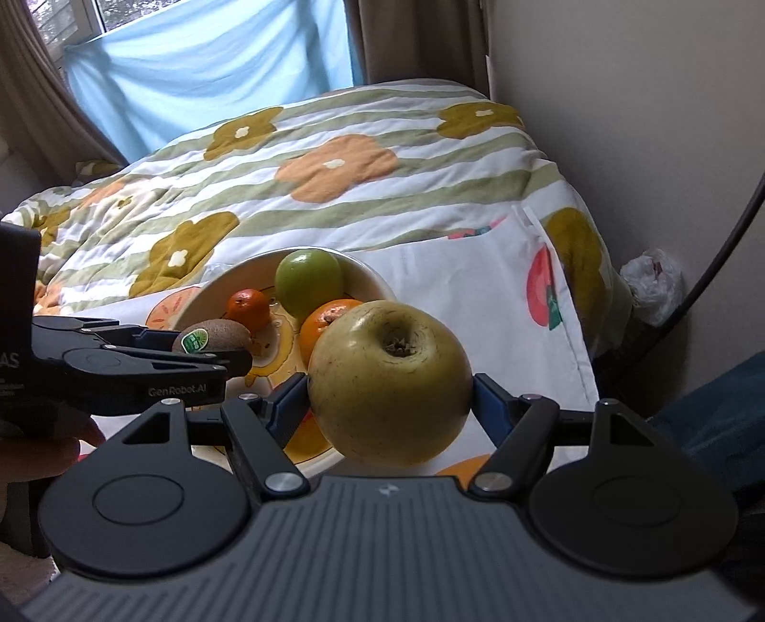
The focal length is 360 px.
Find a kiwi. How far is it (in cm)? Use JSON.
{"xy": [208, 335], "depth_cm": 22.2}
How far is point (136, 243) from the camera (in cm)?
74.4
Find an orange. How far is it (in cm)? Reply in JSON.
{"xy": [248, 305], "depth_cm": 26.3}
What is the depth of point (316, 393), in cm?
11.4
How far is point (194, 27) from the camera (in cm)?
96.3
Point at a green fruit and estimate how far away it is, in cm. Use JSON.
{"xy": [309, 277], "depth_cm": 25.2}
